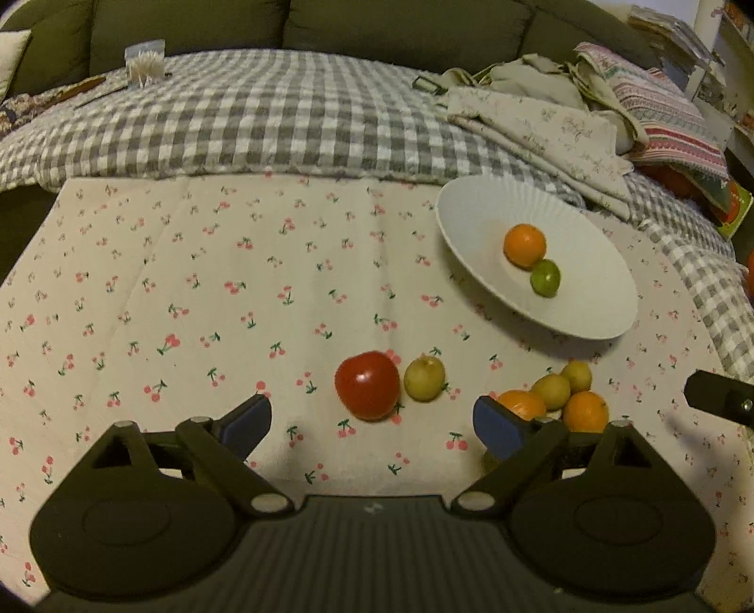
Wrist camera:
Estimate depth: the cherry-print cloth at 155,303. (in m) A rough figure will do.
0.23 metres
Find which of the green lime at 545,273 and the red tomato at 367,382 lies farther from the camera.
the green lime
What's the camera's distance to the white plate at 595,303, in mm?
281 millimetres
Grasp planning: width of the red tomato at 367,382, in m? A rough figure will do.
0.04 metres
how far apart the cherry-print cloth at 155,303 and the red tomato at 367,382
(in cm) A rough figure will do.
17 centimetres
